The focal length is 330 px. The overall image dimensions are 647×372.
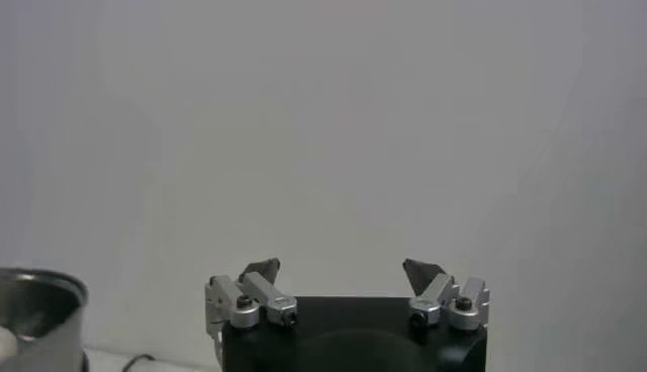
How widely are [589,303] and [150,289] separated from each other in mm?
665

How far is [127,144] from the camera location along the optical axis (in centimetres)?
57.6

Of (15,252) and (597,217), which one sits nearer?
(597,217)

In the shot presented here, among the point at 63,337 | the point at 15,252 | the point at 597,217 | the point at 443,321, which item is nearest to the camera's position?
the point at 443,321

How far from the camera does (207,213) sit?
54.5 centimetres

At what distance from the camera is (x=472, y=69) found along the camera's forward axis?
44.0 cm

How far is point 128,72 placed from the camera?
0.573 m

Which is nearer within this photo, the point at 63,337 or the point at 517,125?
the point at 63,337

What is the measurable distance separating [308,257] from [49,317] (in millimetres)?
309

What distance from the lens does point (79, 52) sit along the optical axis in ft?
1.950

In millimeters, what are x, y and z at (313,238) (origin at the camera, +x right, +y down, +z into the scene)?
(-20, 76, 502)

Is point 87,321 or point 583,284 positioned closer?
point 583,284

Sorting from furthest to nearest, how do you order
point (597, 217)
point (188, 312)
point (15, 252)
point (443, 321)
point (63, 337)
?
point (15, 252) > point (188, 312) > point (597, 217) > point (63, 337) > point (443, 321)

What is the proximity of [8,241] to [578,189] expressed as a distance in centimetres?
97.3

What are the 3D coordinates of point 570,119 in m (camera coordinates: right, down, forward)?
(0.308, -0.086, 0.416)

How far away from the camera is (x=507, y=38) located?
429 mm

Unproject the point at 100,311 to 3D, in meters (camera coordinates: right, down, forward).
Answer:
(-0.416, 0.228, 0.601)

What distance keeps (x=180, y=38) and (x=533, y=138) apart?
560mm

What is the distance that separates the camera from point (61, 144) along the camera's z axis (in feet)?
1.991

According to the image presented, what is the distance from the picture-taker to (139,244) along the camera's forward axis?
577mm

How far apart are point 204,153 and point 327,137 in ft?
0.682

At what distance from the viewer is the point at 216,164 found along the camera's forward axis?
539mm

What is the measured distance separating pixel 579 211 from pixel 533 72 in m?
0.188
